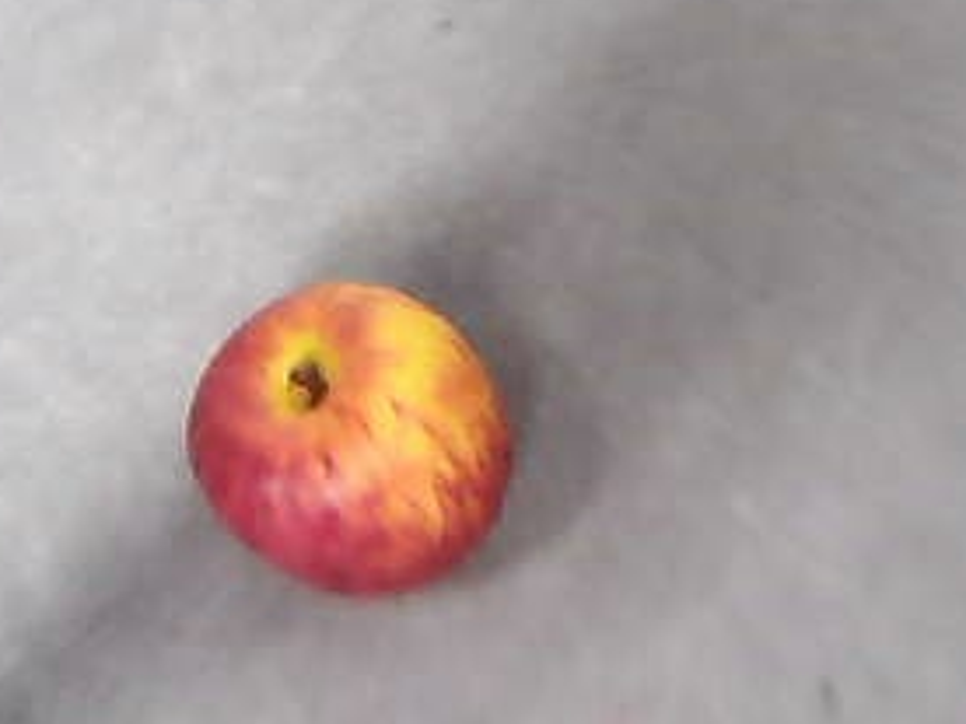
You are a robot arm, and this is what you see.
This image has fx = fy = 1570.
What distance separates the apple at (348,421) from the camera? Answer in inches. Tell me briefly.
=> From the lens, the apple at (348,421) is about 14.3in away.
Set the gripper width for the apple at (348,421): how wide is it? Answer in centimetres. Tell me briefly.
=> Side to side, the width of the apple at (348,421) is about 7.7cm.
